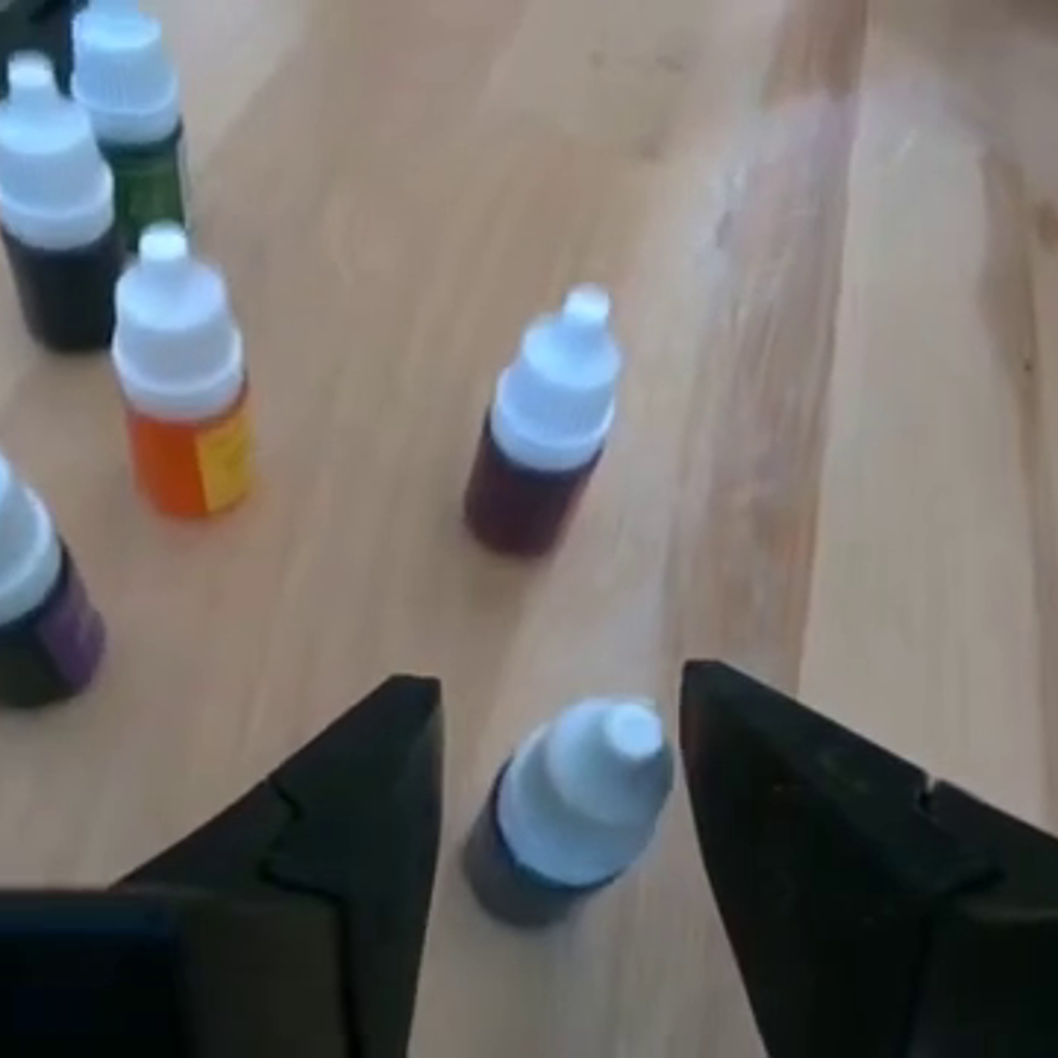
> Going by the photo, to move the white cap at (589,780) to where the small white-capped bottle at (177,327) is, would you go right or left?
Left
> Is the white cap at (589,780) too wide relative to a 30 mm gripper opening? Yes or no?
No
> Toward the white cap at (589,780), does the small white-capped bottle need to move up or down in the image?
Down
